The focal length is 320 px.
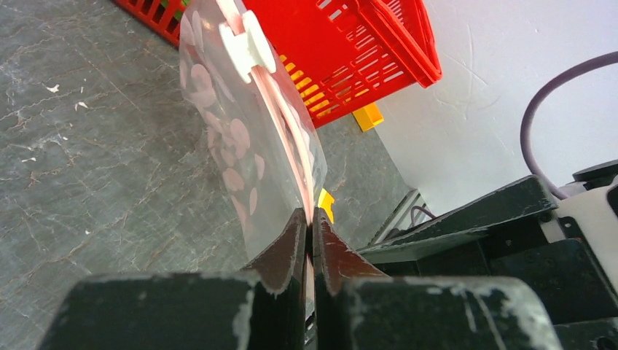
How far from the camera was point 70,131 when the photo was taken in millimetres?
289

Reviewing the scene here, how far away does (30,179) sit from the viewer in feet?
0.838

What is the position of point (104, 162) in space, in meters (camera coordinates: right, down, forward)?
(-0.202, -0.013, 0.301)

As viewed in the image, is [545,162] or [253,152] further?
[545,162]

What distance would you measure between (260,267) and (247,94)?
0.100 m

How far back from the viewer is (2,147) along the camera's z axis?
0.251 metres

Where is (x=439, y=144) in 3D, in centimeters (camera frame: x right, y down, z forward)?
(29.7, -7.6, 74.5)

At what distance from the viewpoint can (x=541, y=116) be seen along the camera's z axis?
2.057ft

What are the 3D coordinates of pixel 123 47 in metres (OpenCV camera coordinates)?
(-0.222, -0.149, 0.363)

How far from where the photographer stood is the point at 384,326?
0.030m

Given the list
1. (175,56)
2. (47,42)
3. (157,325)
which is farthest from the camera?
(175,56)

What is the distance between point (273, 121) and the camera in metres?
0.150

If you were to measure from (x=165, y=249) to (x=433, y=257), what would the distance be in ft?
0.820

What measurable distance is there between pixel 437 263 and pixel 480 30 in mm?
620

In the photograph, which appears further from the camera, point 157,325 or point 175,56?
point 175,56

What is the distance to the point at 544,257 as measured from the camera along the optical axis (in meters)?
0.168

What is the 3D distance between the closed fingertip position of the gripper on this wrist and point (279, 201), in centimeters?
2.5

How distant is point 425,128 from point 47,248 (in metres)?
0.716

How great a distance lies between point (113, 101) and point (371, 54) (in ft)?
0.950

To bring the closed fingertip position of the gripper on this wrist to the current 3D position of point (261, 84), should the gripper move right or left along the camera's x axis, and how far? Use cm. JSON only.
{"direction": "left", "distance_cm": 2.3}

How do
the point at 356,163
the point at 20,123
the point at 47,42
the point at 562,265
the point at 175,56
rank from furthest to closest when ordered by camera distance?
the point at 356,163 → the point at 175,56 → the point at 47,42 → the point at 20,123 → the point at 562,265

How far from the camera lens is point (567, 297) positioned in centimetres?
15.7

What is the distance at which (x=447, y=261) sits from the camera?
0.195 meters

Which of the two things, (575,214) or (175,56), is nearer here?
(575,214)

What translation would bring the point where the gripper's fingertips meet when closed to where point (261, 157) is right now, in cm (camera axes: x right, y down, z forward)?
(-2.6, -2.9, 1.8)

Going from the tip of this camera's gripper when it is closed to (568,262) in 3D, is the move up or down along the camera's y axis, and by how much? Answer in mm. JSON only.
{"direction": "down", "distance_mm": 27}

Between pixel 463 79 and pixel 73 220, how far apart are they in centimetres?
71.5
